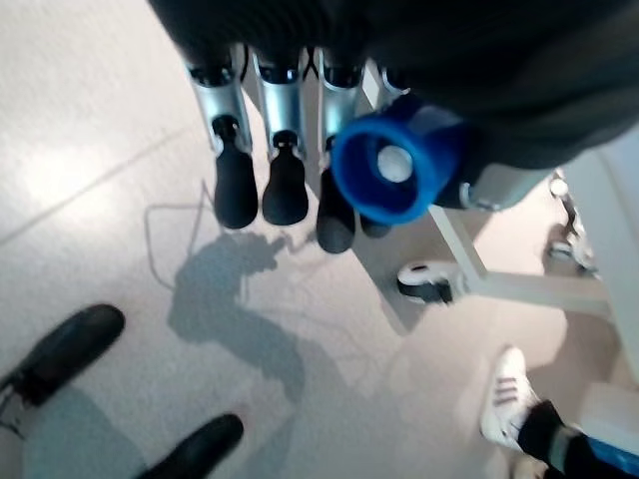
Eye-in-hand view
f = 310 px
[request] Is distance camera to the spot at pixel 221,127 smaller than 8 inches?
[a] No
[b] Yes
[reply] [b] Yes
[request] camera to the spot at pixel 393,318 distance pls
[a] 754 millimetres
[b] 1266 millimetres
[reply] [a] 754 millimetres
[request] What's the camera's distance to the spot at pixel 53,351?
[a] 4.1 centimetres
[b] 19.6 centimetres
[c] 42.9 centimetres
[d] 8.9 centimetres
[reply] [c] 42.9 centimetres
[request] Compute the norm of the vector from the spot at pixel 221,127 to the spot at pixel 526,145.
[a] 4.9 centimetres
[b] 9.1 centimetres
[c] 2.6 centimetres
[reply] [b] 9.1 centimetres
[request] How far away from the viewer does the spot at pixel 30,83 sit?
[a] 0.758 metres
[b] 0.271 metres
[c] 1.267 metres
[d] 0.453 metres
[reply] [d] 0.453 metres
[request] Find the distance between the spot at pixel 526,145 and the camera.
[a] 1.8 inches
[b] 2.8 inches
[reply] [b] 2.8 inches
